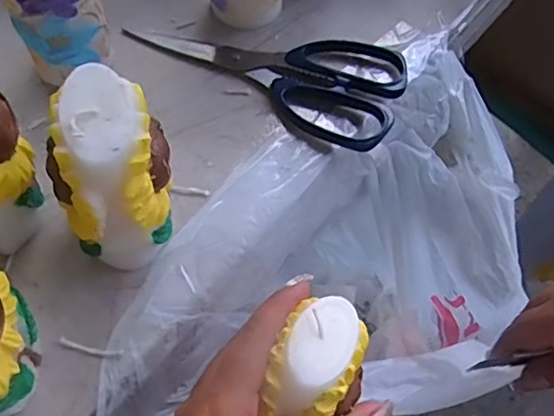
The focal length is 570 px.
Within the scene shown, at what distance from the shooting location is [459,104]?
0.397 meters

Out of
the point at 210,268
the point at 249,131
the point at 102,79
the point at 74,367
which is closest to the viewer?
the point at 102,79

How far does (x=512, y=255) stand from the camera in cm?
39.8

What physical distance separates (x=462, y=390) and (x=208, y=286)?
181mm

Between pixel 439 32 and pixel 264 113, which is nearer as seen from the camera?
pixel 264 113

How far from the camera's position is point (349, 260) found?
23.30 inches

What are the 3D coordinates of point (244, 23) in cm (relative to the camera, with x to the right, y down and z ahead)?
(-2.1, -12.2, 37.6)

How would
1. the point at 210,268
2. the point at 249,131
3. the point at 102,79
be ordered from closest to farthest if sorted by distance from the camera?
the point at 102,79 → the point at 210,268 → the point at 249,131

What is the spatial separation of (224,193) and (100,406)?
0.415 ft

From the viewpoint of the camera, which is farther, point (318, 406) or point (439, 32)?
point (439, 32)

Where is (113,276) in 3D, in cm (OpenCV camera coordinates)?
(-8.5, 3.5, 29.5)

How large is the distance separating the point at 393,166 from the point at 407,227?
8.8cm

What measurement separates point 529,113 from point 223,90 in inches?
20.83

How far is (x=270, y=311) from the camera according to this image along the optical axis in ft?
0.874

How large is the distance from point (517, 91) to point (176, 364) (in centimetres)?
59.4

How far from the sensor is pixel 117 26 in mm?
383

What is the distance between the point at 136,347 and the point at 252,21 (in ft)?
0.725

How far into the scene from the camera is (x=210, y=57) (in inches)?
14.48

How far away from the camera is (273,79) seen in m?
0.357

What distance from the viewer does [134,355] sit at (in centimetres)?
27.7

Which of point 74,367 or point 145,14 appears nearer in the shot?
point 74,367

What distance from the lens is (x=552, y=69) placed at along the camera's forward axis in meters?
0.646

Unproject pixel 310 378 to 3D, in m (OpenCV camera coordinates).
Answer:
(0.015, 0.074, 0.247)
